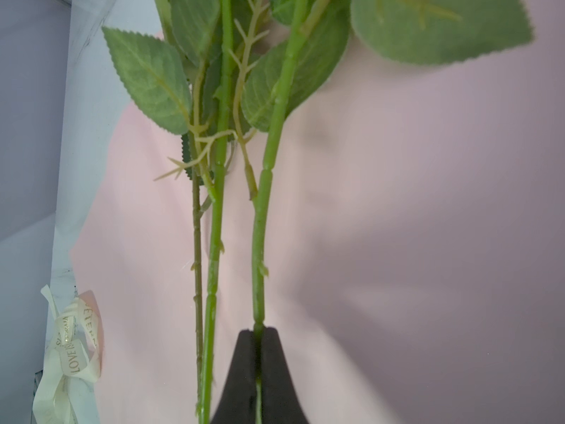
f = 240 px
How far does the cream lettered ribbon near (71,352) lie from the point of view of this shot?
About 12.0 inches

Give me the depth of the pink wrapping paper near (398,220).
About 3.7 inches

Distance of the spot at pixel (365,280) from the lens?
About 3.9 inches

The counter near (67,165) vs the fake flowers near (216,220): is the first one nearer the camera?
No

Say how far the counter near (67,165) is from the spot at pixel (332,198).
About 18.0 inches

what is distance of the spot at pixel (399,148) to the camera
About 3.6 inches

Looking at this photo, is the spot at pixel (22,132) farther from the camera than the spot at pixel (332,198)?
Yes

